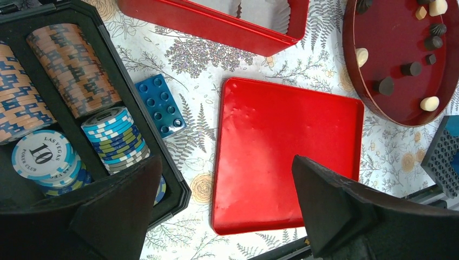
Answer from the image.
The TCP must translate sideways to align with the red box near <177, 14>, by five centimetres to the left.
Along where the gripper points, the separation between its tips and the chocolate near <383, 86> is twenty-two centimetres.
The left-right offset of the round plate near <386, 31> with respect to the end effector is twenty-eight centimetres to the right.
